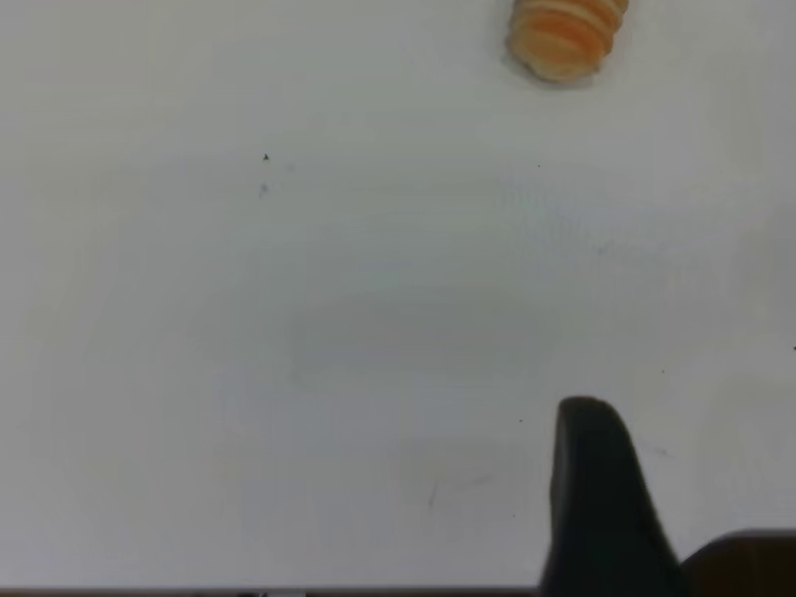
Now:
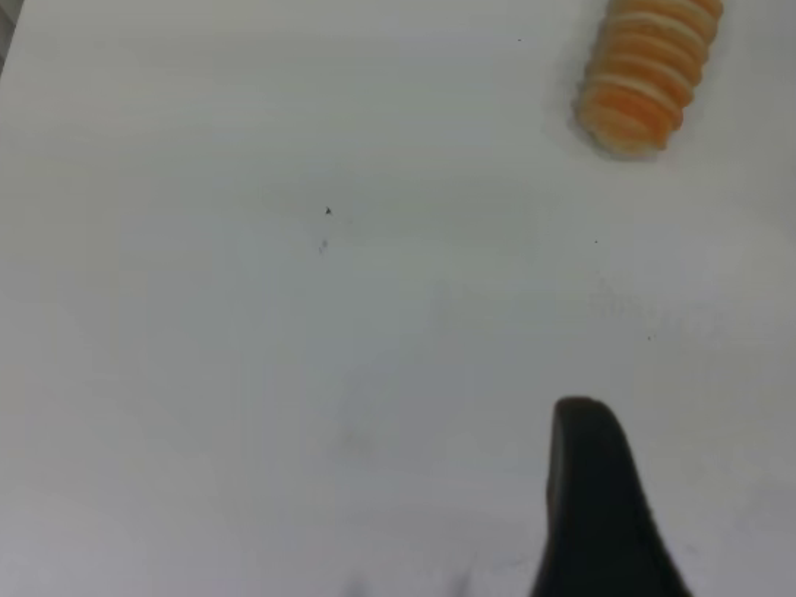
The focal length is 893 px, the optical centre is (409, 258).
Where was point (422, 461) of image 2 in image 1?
[378, 388]
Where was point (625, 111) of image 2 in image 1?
[556, 33]
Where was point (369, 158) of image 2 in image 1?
[306, 104]
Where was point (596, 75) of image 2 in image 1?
[525, 3]
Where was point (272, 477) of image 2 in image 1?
[222, 417]
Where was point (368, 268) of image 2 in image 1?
[310, 207]
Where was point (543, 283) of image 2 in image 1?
[489, 208]
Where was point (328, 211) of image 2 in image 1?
[267, 156]
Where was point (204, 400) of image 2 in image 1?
[146, 347]
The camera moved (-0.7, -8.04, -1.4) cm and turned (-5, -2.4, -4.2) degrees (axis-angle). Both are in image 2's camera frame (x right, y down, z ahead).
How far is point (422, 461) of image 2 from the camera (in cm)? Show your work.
Same point in image 1: (378, 388)
Lens distortion: small
With the camera's turn undone = (378, 388) rotated by (5, 2.4, 4.2) degrees = (409, 308)
Parallax in y = 308 − 461 = -153 px
Pixels from centre = 308 − 258 = 50 px
Depth = (focal length × move down − pixels from centre × move ahead) / parallax = (893 × (-8.04) − 50 × (-1.4)) / (-153) = (-7179.72 − (-70)) / (-153) = -7109.72 / (-153) = 46.5 cm
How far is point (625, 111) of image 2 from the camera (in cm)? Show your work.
Same point in image 1: (556, 33)
Lens distortion: small
With the camera's turn undone = (556, 33) rotated by (5, 2.4, 4.2) degrees = (619, -41)
Parallax in y = -41 − 111 = -152 px
Pixels from centre = -41 − 258 = -299 px
Depth = (focal length × move down − pixels from centre × move ahead) / parallax = (893 × (-8.04) − (-299) × (-1.4)) / (-152) = (-7179.72 − 418.6) / (-152) = -7598.32 / (-152) = 50.0 cm
